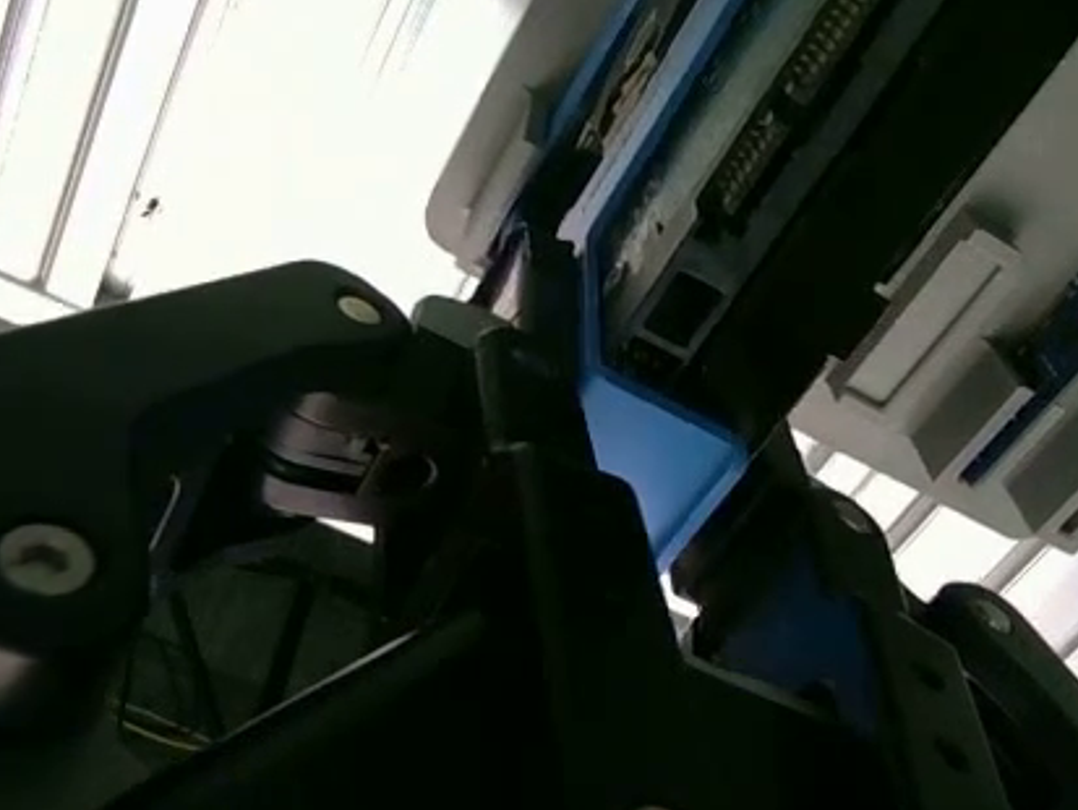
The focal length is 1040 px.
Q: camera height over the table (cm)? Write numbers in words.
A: twenty-six centimetres
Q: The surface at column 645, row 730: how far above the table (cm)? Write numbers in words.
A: twenty-one centimetres
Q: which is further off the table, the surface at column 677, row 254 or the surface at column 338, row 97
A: the surface at column 677, row 254
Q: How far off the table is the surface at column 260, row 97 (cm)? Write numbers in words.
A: zero centimetres
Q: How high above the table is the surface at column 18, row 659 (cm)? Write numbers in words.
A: twenty-one centimetres
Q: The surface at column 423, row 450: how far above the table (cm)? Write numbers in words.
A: seventeen centimetres
